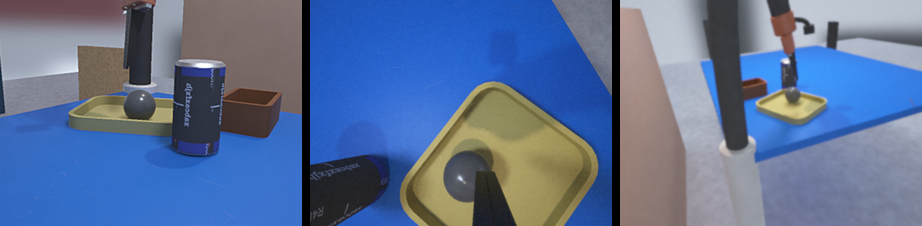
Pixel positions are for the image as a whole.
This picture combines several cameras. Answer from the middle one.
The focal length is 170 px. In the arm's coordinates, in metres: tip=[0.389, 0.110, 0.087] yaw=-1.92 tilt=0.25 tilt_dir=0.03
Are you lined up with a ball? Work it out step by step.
Ball: pixel (464, 174)
Where the gripper would land: (486, 160)
Error right in the picture ≈ -0.022 m
Error up in the picture ≈ -0.011 m
Picture right, in the arm's axes = (cos(yaw), sin(yaw)) = (cos(-1.92), sin(-1.92)) = (-0.342, -0.940)
Picture up, in the arm's axes = (-sin(yaw), cos(yaw)) = (0.940, -0.342)
Move = error right × picture right + error up × picture up = -0.022 × (-0.342, -0.940) + (-0.011) × (0.940, -0.342) = (-0.003, 0.024) m
New position = tip + move = (0.389, 0.110) + (-0.003, 0.024) = (0.386, 0.134) m
Length of the move = √((-0.003)² + 0.024²) = 0.024 m
Lined up (within 0.02 m)? 0.024 ≥ 0.02, so no
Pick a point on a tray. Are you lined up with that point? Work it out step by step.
Tray: pixel (520, 162)
Where the gripper would land: (486, 160)
Error right in the picture ≈ 0.045 m
Error up in the picture ≈ -0.006 m
Picture right, in the arm's axes = (cos(yaw), sin(yaw)) = (cos(-1.92), sin(-1.92)) = (-0.342, -0.940)
Picture up, in the arm's axes = (-sin(yaw), cos(yaw)) = (0.940, -0.342)
Move = error right × picture right + error up × picture up = 0.045 × (-0.342, -0.940) + (-0.006) × (0.940, -0.342) = (-0.021, -0.040) m
New position = tip + move = (0.389, 0.110) + (-0.021, -0.040) = (0.368, 0.070) m
Length of the move = √((-0.021)² + (-0.040)²) = 0.045 m
Lined up (within 0.02 m)? 0.045 ≥ 0.02, so no
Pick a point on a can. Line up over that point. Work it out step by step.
Can: pixel (323, 198)
Where the gripper would land: (486, 160)
Error right in the picture ≈ -0.134 m
Error up in the picture ≈ -0.027 m
Picture right, in the arm's axes = (cos(yaw), sin(yaw)) = (cos(-1.92), sin(-1.92)) = (-0.342, -0.940)
Picture up, in the arm's axes = (-sin(yaw), cos(yaw)) = (0.940, -0.342)
Move = error right × picture right + error up × picture up = -0.134 × (-0.342, -0.940) + (-0.027) × (0.940, -0.342) = (0.020, 0.135) m
New position = tip + move = (0.389, 0.110) + (0.020, 0.135) = (0.409, 0.245) m
Length of the move = √(0.020² + 0.135²) = 0.136 m
Lined up before the move (within 0.02 m)? 0.136 ≥ 0.02, so no
